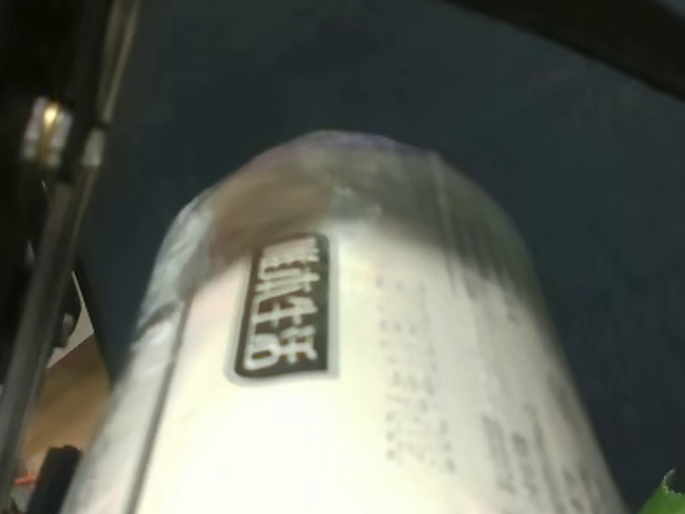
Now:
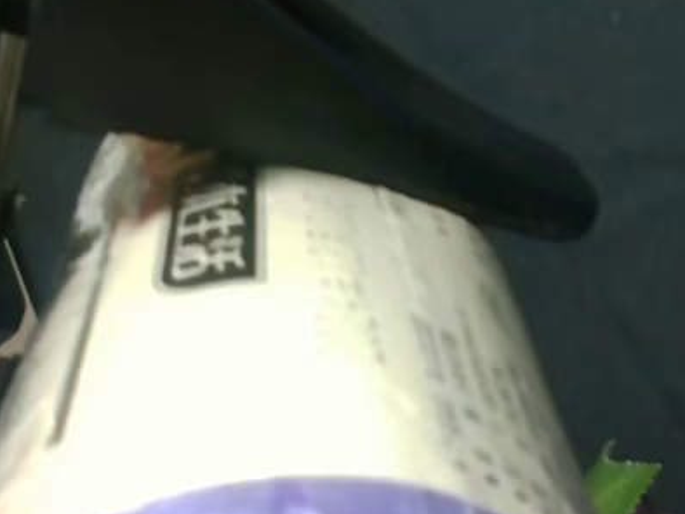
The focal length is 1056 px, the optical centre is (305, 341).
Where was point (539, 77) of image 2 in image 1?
[603, 101]
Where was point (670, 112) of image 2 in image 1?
out of view
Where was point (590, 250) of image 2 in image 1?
[650, 277]
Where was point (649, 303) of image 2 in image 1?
out of view
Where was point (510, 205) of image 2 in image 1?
moved
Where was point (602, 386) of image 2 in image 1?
[660, 414]
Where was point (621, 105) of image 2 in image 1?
out of view
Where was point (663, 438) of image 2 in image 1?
out of view
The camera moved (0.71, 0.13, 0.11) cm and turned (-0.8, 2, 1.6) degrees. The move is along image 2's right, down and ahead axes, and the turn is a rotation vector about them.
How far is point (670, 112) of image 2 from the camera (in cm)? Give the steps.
In image 1: out of view, so can't triangulate
Depth ≈ 39.0 cm
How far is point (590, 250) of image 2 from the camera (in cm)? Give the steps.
In image 1: (650, 277)
Lens distortion: small
Corrected for the turn = (650, 277) rotated by (0.8, -2, -1.6) degrees = (608, 254)
Shift in x = 608 - 590 = 18 px
Pixels from centre = 608 - 305 = 303 px
Depth = (focal length × move right - pixels from centre × move ahead) / shift = (1056 × 0.71 - 303 × 0.11) / 18 = (749.76 - 33.33) / 18 = 716.43 / 18 = 39.8 cm
